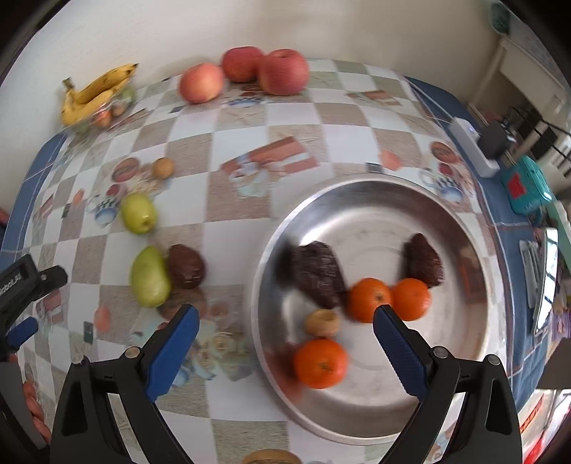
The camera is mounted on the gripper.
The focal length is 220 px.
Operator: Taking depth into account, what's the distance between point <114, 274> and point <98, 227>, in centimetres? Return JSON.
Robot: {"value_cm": 7.5}
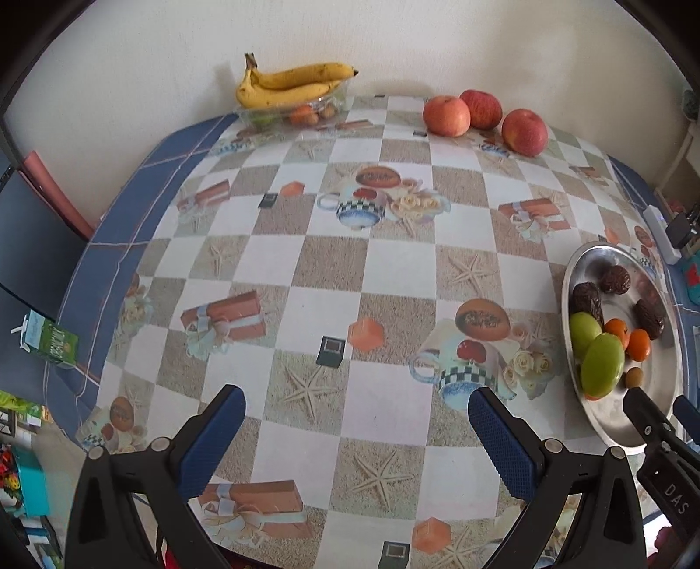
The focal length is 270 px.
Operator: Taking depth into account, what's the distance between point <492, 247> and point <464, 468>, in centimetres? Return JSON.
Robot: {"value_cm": 20.5}
